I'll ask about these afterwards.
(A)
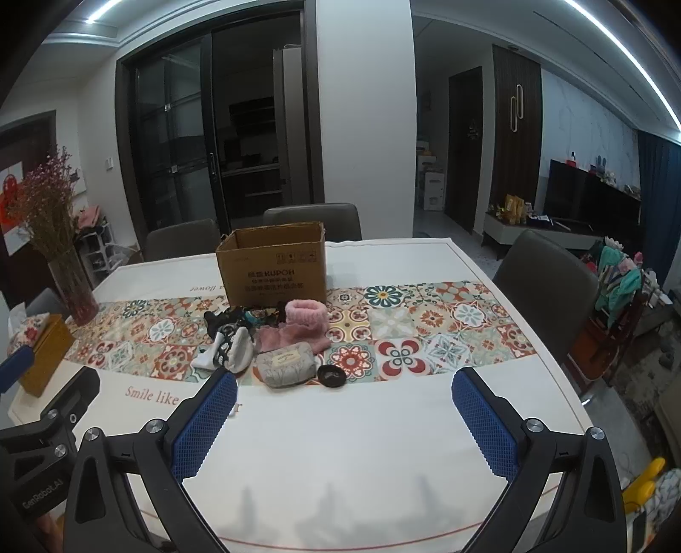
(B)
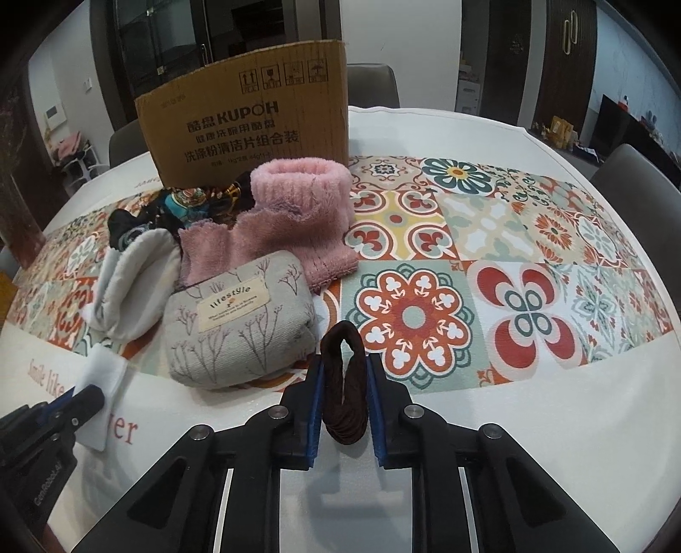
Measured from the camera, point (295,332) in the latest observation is 130 mm away.
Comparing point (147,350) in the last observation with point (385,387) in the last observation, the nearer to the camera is point (385,387) in the last observation.
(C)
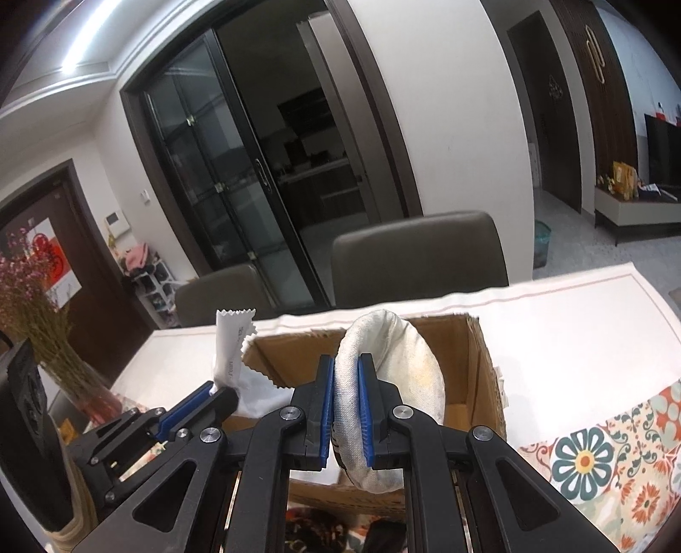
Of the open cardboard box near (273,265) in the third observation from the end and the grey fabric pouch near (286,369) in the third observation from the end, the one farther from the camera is the open cardboard box.
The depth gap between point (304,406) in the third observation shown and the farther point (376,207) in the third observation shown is 1383 mm.
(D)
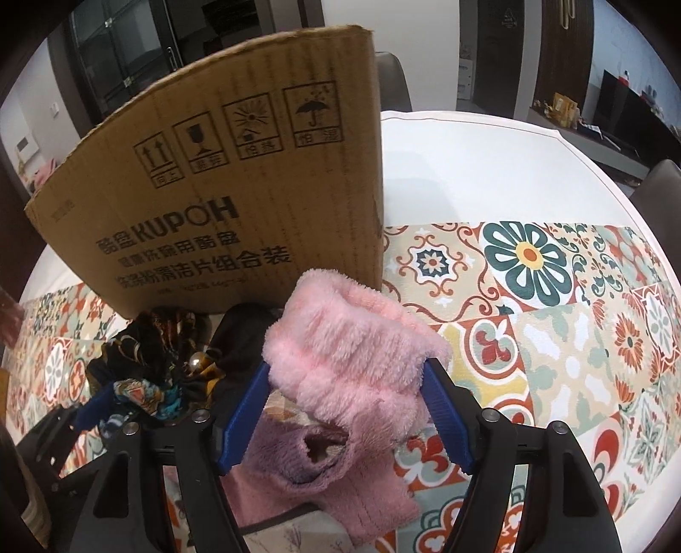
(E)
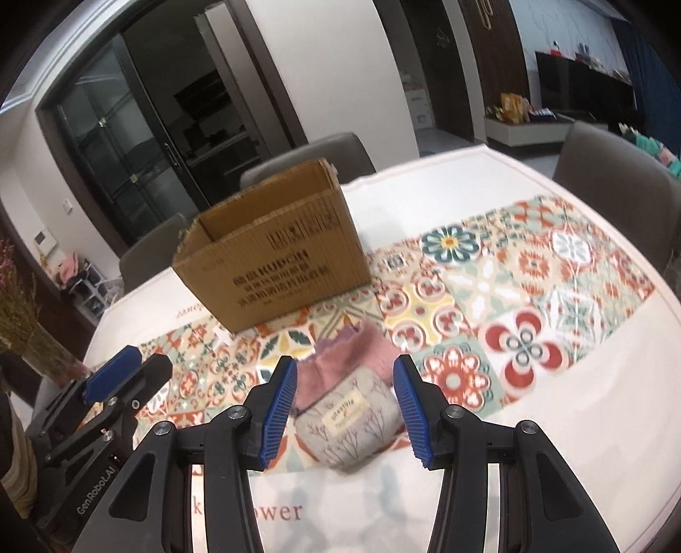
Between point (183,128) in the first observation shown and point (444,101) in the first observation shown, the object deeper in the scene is point (444,101) in the first observation shown.
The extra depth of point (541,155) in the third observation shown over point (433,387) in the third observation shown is 2069 mm.
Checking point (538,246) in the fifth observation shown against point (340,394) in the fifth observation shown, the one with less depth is point (340,394) in the fifth observation shown.
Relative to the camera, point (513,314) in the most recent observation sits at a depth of 264 mm.
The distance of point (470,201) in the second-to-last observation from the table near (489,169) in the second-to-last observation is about 83 mm.
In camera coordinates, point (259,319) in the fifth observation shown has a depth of 372 mm.
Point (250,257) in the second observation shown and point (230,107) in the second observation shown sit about 160 mm from each other.
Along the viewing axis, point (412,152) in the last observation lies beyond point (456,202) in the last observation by 914 mm.
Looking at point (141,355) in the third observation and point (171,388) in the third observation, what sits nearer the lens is point (171,388) in the third observation.
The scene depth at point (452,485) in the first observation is 256 mm.
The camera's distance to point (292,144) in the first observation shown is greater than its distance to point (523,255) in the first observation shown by 926 mm.
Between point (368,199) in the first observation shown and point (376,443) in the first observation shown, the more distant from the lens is point (368,199) in the first observation shown.
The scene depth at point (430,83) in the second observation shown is 971 mm.
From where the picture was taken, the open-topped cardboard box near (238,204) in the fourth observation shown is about 99 mm away.
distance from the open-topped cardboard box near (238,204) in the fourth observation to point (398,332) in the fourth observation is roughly 87 mm
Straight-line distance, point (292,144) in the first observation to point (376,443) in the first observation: 1815 mm.
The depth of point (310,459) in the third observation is 65 mm.
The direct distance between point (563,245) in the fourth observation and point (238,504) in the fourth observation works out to 322 mm.
